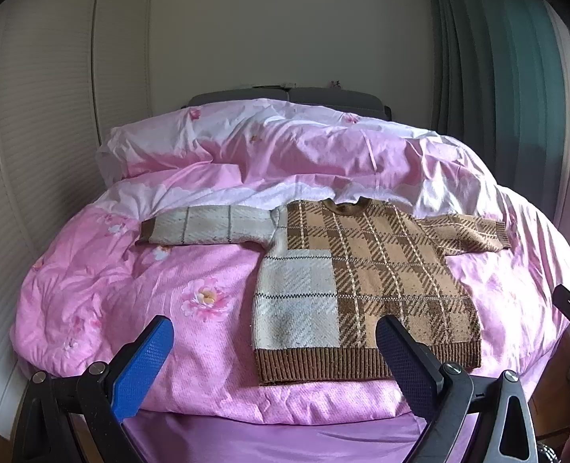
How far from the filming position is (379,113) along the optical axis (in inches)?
76.42

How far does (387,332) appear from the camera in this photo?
0.319 ft

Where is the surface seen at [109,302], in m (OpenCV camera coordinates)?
(-0.328, 0.129, 0.358)

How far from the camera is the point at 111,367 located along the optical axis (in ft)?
0.20

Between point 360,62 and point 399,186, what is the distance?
2.13 metres

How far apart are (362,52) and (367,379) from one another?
2.69m

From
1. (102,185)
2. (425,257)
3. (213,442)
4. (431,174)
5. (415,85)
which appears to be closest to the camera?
(213,442)

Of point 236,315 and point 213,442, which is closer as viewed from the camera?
point 213,442

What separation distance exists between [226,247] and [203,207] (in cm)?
15.0

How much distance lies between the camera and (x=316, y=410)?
0.24 meters

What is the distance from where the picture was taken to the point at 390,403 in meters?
0.25

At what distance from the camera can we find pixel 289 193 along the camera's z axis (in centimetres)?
64.3

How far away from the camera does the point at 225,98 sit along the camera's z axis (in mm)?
1894

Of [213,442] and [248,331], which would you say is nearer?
[213,442]

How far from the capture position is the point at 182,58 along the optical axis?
1845 millimetres

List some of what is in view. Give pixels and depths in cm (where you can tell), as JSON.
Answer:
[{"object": "purple sheet", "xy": [277, 454], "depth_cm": 19.8}, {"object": "pink quilt", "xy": [118, 280], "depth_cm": 40.5}, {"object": "white wardrobe", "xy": [39, 176]}]

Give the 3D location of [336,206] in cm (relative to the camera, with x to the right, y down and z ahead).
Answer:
(13.2, -6.4, 61.4)

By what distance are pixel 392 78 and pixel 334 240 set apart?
2486 millimetres
